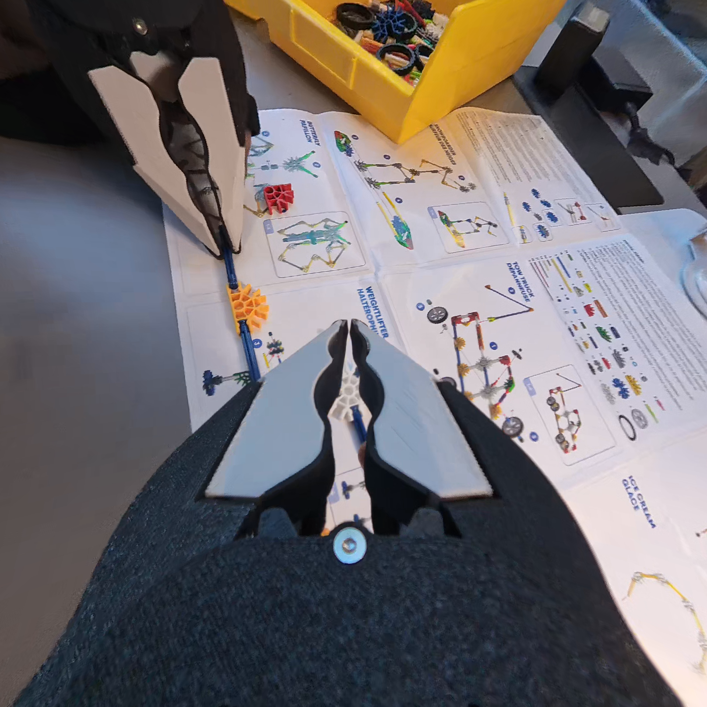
<question>Checking: how far is the red connector at (279, 199) from my camera right now?
Options: 238 millimeters | 428 millimeters</question>
<answer>238 millimeters</answer>
<question>From this vantage point, how far off is the yellow bin at (382, 95)?
Options: 29 millimeters | 61 millimeters | 258 millimeters | 125 millimeters</question>
<answer>258 millimeters</answer>
<question>So how far is the yellow bin at (382, 95) from the sheet at (459, 275)?
Options: 353 millimeters | 171 millimeters</question>
<answer>171 millimeters</answer>
<question>Camera-to-surface at (274, 197) range?
Options: 398 millimeters | 238 millimeters</question>
<answer>238 millimeters</answer>
<question>Checking: how far is the surface at (365, 46) from my camera right now?
Options: 174 millimeters | 338 millimeters | 89 millimeters</question>
<answer>338 millimeters</answer>
<question>i need the depth for the sheet at (459, 275)
Options: 527 millimeters | 252 millimeters | 1103 millimeters</question>
<answer>252 millimeters</answer>
<question>Estimate the camera's range to the surface at (556, 252).
Options: 286 millimeters | 470 millimeters</question>
<answer>286 millimeters</answer>
<question>How far from the camera would you say the surface at (407, 565) is?
Options: 49 millimeters | 24 millimeters | 34 millimeters | 16 millimeters</question>
<answer>49 millimeters</answer>
